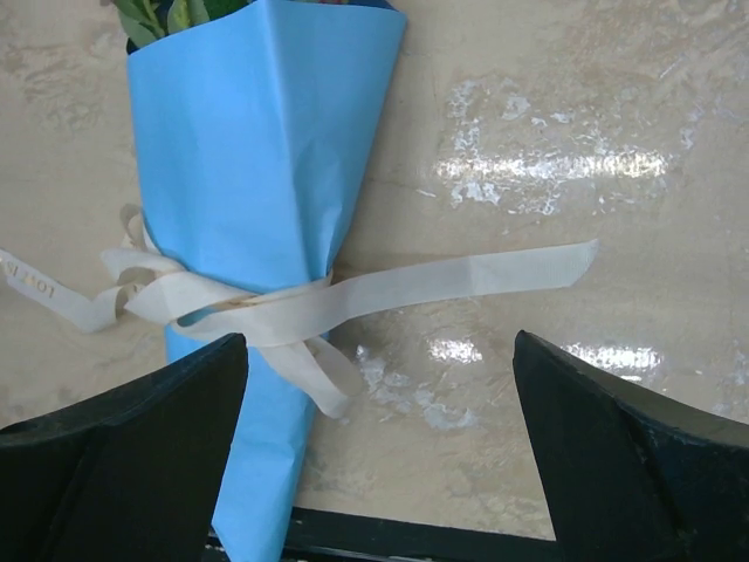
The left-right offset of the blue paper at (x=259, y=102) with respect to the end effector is 59 millimeters to the left.
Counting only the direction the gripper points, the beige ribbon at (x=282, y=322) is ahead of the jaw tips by 62 millimeters.
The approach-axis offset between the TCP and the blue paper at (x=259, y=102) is 129 millimeters.
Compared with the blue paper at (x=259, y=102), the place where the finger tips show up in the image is lower.
